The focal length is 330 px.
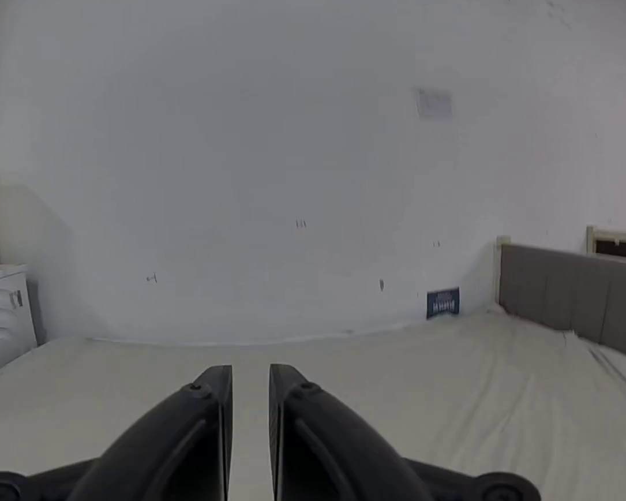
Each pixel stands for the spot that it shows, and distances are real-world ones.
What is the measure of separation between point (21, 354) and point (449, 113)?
7.274 feet

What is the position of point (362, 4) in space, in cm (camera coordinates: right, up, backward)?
(29.1, 115.8, -128.0)

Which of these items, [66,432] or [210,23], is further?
[210,23]

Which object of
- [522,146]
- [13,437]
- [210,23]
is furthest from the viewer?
[522,146]

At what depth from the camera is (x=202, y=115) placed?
4.050 feet

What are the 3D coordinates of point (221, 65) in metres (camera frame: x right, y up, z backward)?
(-0.371, 0.801, -1.222)

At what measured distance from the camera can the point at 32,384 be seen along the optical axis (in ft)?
2.299

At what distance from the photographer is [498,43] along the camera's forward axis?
140.2cm

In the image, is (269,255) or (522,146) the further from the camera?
(522,146)

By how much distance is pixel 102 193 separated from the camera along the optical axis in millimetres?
1200

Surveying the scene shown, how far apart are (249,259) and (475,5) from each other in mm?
1837

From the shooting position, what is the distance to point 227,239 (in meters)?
1.301

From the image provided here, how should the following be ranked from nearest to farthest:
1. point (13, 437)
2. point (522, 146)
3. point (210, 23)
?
point (13, 437), point (210, 23), point (522, 146)

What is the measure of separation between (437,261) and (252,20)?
1.371 m

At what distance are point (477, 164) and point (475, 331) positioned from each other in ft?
2.524

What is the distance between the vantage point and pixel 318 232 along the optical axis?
1353 millimetres

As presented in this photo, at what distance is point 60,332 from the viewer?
1.221 metres

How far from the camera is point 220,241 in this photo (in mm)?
1298

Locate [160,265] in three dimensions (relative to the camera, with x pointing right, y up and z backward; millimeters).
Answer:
(-634, -69, -1269)

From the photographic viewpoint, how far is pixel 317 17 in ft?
4.125

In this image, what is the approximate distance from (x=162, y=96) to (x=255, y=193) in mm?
599

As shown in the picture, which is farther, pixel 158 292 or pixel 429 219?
pixel 429 219

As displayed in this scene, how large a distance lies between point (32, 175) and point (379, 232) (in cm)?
165.0
